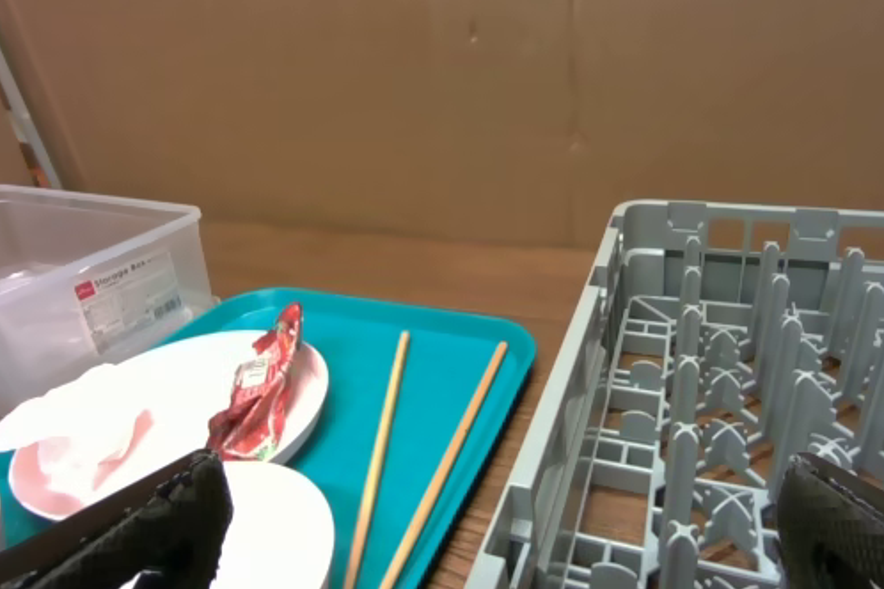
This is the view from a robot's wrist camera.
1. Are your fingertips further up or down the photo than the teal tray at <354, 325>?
Down.
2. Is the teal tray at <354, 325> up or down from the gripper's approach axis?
Down.
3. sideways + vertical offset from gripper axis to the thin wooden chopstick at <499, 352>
Left: 0.3 cm, then down: 16.9 cm.
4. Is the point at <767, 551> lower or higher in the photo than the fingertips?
Lower.
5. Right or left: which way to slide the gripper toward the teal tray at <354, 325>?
Left.
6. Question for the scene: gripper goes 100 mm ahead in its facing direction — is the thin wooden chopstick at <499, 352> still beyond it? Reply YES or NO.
YES.
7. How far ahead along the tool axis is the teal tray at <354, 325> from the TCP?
36.3 cm.
